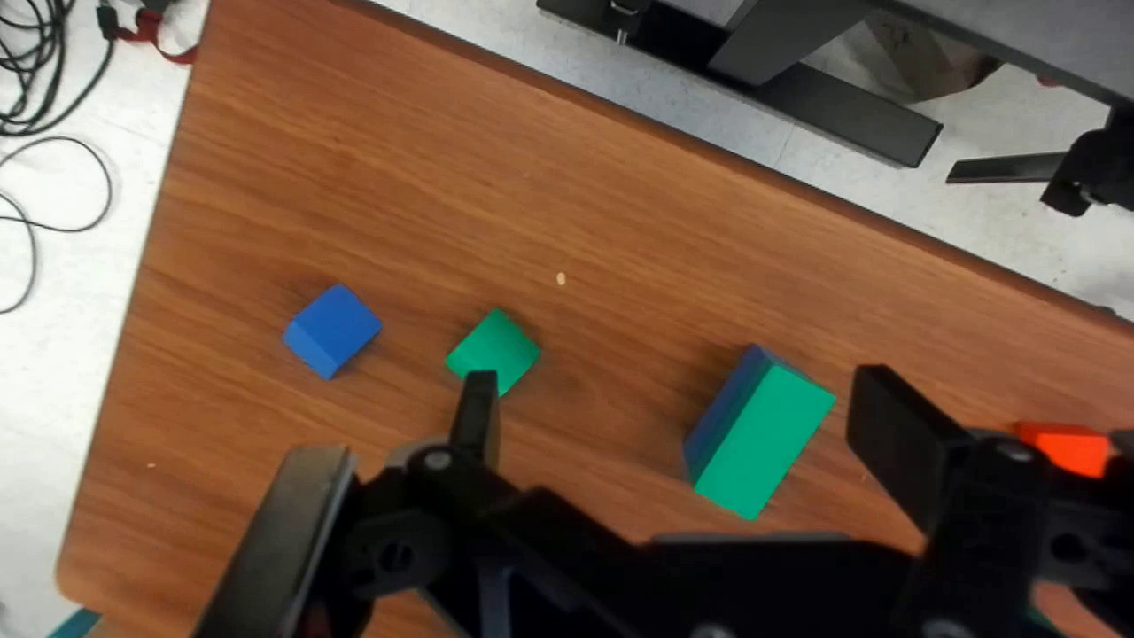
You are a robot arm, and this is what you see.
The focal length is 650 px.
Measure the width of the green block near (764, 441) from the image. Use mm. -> 46 millimeters.
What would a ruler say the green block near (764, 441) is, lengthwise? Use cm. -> 6.6 centimeters.
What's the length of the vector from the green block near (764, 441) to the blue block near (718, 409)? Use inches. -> 1.2 inches.
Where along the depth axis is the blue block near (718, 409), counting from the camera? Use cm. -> 29.5 centimeters.
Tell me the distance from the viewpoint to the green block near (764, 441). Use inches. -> 10.7 inches.
